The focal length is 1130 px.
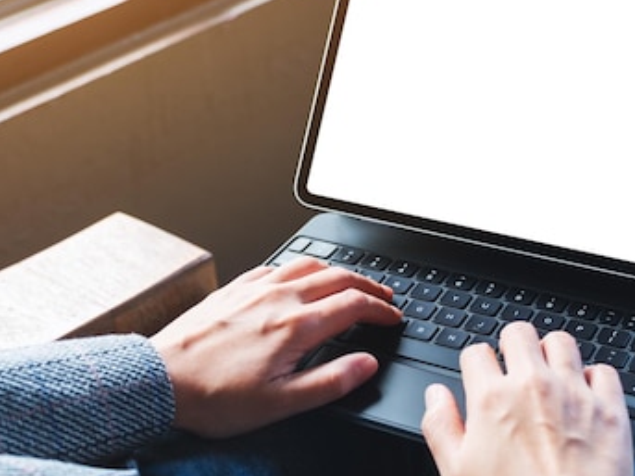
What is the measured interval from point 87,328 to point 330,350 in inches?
6.6

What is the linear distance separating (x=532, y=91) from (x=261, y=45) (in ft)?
2.00

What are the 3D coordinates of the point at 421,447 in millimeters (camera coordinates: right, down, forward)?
(69, 138, 749)

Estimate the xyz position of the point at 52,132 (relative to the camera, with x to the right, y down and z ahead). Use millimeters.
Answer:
(-272, -109, 1175)

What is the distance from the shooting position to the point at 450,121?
852 mm

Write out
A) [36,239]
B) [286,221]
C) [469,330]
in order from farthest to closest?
1. [286,221]
2. [36,239]
3. [469,330]

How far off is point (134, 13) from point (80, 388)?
69cm

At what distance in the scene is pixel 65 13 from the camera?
1.20 meters

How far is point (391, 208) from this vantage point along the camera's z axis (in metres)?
0.86

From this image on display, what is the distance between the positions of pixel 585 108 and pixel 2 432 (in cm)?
45

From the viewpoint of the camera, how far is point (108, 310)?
784mm

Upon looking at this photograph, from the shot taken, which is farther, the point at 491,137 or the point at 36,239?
the point at 36,239

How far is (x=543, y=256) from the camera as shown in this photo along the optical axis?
80 cm

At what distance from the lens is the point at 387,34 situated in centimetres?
86

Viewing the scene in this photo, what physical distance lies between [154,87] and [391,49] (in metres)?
0.47

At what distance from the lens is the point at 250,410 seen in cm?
69

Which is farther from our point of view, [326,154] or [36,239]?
[36,239]

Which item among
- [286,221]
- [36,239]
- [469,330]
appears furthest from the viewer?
[286,221]

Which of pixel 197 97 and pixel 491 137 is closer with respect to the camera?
pixel 491 137

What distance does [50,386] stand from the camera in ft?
2.12

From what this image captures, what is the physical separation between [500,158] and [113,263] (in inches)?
11.6

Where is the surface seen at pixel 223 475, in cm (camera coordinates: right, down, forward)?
(-6, 14, 68)

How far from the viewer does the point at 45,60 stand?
3.87 ft
